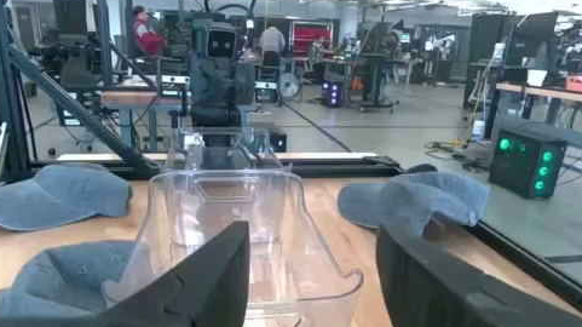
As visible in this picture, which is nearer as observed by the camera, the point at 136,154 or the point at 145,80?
the point at 136,154

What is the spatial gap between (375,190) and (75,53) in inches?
86.52

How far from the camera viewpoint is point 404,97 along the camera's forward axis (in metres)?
5.448

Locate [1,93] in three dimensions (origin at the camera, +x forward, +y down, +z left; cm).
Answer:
(64.4, -11.8, 48.9)

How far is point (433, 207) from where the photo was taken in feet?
1.615

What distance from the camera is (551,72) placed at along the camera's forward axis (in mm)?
3395

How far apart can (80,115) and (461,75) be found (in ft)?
17.224

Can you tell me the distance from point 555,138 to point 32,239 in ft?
11.478

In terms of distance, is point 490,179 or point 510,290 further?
point 490,179

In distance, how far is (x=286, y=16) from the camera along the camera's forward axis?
5084 mm

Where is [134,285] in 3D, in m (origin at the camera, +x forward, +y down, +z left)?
(0.287, 0.091, 0.117)

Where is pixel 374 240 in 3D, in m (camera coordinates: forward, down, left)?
(0.543, 0.106, -0.114)

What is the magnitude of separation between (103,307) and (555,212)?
3353 mm

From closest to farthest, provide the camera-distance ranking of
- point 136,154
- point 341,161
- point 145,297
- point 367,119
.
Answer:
point 145,297 → point 136,154 → point 341,161 → point 367,119

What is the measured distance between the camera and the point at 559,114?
3567mm

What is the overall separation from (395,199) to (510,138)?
10.741 feet

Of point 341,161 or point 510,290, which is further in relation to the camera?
point 341,161

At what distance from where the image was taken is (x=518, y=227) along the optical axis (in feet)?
8.747

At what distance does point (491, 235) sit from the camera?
0.547m

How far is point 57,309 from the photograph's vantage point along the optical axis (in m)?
0.273

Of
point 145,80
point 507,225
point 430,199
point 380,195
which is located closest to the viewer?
point 430,199

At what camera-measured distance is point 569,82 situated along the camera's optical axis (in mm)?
3115

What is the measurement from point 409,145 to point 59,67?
11.001 ft
